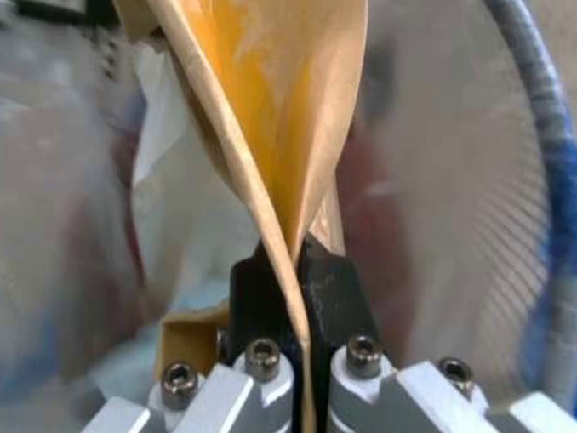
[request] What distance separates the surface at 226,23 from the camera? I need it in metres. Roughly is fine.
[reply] It's about 0.13 metres away.
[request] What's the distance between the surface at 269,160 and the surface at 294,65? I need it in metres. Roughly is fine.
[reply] Roughly 0.02 metres in a straight line.
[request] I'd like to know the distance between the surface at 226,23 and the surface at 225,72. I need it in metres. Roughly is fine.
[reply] About 0.01 metres, straight-line.
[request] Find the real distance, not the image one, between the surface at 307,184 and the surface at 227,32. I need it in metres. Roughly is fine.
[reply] Estimated: 0.04 metres.
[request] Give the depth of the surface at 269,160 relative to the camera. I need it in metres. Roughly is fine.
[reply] Looks like 0.12 metres.
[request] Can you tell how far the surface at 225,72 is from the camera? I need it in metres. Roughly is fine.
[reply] I'd estimate 0.12 metres.
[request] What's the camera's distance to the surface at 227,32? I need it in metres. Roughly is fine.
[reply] The surface at 227,32 sits about 0.13 metres away.
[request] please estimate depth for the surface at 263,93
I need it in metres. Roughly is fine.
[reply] I'd estimate 0.13 metres.
